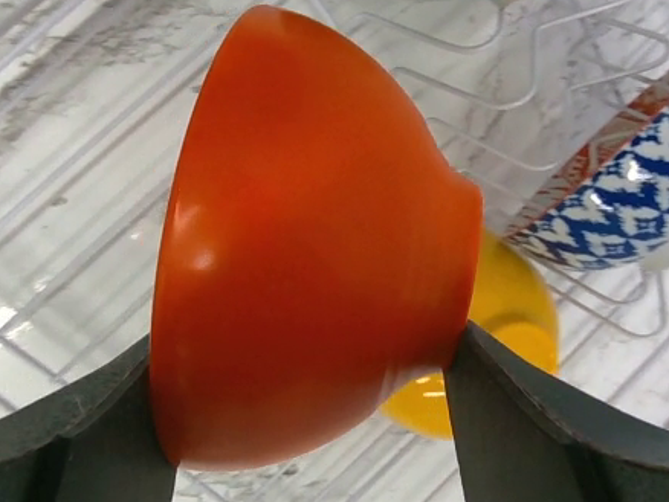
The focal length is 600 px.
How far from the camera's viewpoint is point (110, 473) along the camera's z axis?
0.09m

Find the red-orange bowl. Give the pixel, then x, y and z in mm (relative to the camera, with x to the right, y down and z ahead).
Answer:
(297,215), at (-6, -6, 101)

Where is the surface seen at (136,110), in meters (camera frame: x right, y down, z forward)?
(-0.085, -0.061, 0.255)

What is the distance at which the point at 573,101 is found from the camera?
33.8 centimetres

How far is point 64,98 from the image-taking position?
0.24 meters

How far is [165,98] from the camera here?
0.26 meters

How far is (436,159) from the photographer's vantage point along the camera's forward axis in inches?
5.08

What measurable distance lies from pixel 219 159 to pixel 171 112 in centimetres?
17.7

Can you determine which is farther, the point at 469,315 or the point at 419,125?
the point at 469,315

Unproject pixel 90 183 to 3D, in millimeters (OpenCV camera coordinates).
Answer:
(-106, -29, 256)

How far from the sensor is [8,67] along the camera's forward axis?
23.4 cm

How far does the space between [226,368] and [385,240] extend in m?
0.04

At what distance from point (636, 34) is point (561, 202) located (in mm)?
178

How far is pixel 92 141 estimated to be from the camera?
25.2cm

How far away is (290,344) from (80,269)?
19.3 cm

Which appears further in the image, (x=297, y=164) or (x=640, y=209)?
(x=640, y=209)

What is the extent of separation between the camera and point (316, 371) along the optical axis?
0.11 metres

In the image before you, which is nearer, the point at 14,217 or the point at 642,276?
the point at 14,217
